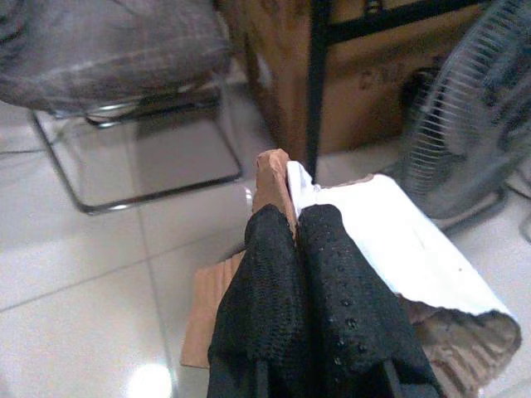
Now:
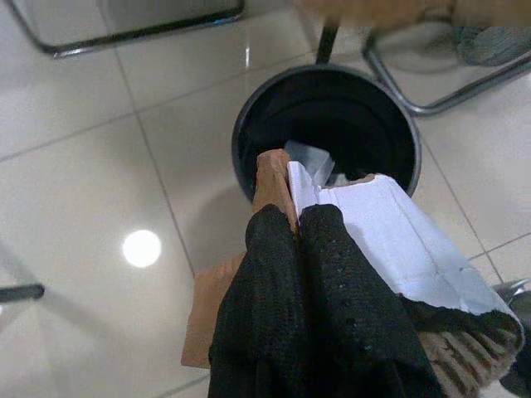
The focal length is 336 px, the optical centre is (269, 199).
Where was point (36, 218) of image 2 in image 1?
[45, 357]
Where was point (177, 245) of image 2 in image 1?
[169, 386]
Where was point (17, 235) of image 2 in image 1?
[23, 375]
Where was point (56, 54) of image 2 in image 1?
[91, 213]
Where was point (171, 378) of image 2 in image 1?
out of view
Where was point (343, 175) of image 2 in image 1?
hidden
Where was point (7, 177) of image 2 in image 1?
[28, 317]
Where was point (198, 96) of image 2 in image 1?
[201, 244]
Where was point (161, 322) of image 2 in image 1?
out of view
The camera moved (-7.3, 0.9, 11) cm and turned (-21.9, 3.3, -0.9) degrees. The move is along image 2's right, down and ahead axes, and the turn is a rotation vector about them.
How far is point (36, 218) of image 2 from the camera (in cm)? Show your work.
In image 1: (45, 357)
Lens distortion: small
With the camera's turn undone = (45, 357) rotated by (21.9, -3.3, 0.9) degrees = (38, 218)
Shift in x = 38 - 36 = 2 px, too small to triangulate
Depth by eye ≈ 68.4 cm
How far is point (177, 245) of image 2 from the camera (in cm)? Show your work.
In image 1: (169, 386)
Lens distortion: small
With the camera's turn undone = (169, 386) rotated by (21.9, -3.3, 0.9) degrees = (159, 242)
Shift in x = 159 - 177 = -18 px
Pixels from centre = 159 - 269 = -110 px
Depth = (focal length * move right - pixels from centre * move ahead) / shift = (336 * (-7.3) - (-110) * 11) / (-18) = (-2452.8 - (-1210)) / (-18) = -1242.8 / (-18) = 69.0 cm
